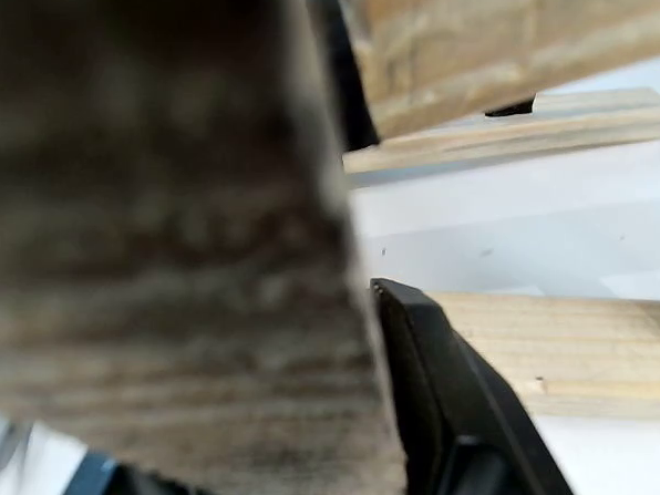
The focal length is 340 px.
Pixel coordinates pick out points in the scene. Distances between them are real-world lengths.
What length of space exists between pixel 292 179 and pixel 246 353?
0.084 ft

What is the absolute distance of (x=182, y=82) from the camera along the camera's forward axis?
1.22 inches

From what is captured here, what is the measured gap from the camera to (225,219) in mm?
37

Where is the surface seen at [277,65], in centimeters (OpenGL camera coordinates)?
(-0.5, 1.6, -3.2)

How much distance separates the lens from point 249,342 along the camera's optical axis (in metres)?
0.04

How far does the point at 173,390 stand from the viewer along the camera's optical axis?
48mm

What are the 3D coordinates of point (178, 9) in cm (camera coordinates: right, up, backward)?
(-1.2, 2.0, -2.9)

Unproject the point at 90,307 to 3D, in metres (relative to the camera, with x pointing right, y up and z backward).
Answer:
(-0.029, -0.007, -0.040)

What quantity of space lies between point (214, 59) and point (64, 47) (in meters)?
0.01

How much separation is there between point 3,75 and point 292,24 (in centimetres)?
2.5

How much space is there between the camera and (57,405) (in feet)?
0.16

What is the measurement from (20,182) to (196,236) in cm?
1.7

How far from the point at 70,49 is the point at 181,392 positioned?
0.140 feet

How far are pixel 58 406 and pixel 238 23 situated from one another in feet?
0.18

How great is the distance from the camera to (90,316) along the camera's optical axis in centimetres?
4.0

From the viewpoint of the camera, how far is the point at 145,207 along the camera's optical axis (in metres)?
0.04

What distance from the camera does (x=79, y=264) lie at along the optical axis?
37mm

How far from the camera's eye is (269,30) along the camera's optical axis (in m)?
0.03
